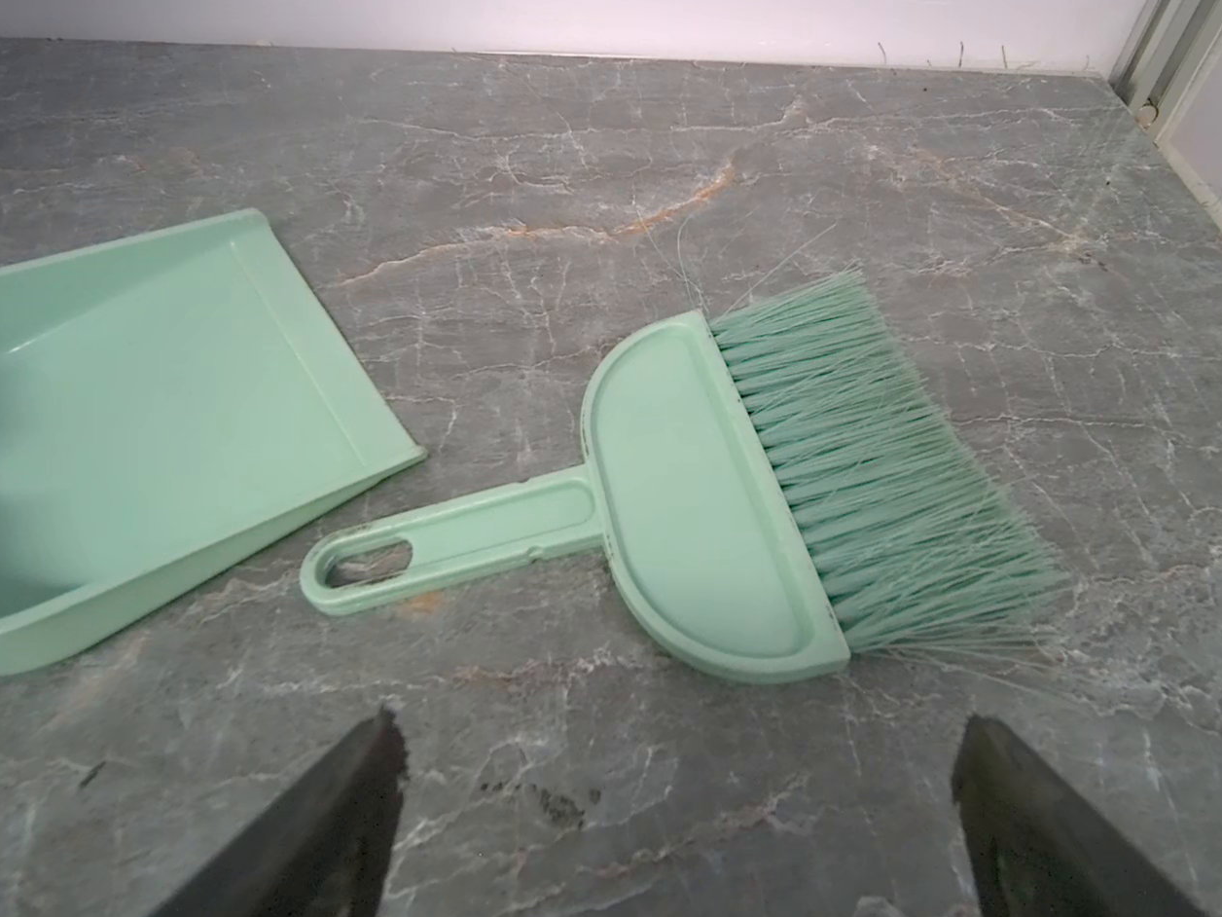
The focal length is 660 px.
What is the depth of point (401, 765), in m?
0.098
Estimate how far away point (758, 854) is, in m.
0.145
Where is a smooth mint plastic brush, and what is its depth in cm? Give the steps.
Position in the image: (787, 504)
Edge pixels: (322, 609), (968, 449)
Apparent size = √((968 - 322)² + (609 - 449)²) = 666 px
Actual size ≈ 19.6 cm
Distance = focal length × actual size / apparent size = 660 × 19.6 / 666 = 19.4 cm
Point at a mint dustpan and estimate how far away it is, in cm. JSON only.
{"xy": [80, 422], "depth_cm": 21.1}
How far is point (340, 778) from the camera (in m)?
0.079
